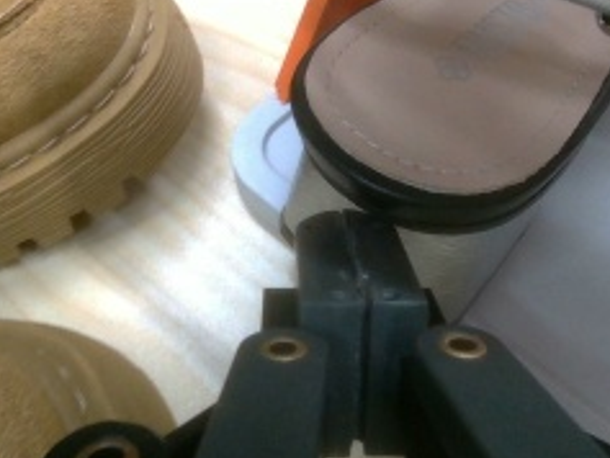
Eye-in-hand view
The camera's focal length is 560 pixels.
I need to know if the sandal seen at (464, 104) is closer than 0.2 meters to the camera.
yes
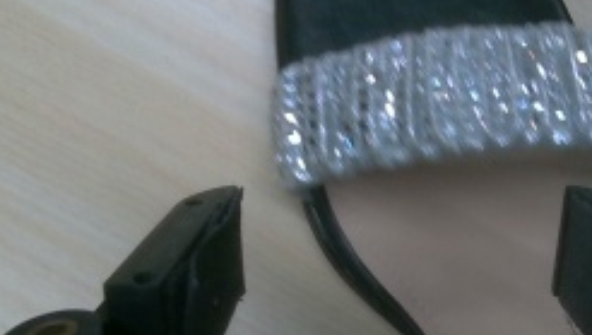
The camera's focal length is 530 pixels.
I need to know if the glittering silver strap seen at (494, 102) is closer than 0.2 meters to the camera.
yes
